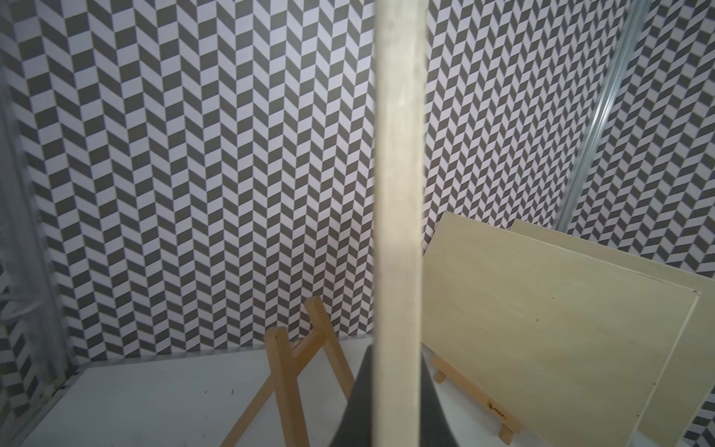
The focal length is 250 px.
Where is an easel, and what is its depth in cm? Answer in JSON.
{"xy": [289, 360], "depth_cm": 29.3}
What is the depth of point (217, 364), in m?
0.536
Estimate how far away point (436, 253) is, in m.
0.631
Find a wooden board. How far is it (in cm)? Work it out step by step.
Pixel: (557, 328)
Endpoints: (516, 417), (569, 250)
Size in pixels = √((569 - 516)² + (417 - 250)²) = 175 px
Actual size ≈ 28.8 cm
Distance = focal length · actual size / size in pixels = 250 · 28.8 / 175 = 41.1 cm
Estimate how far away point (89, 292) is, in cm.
45.6
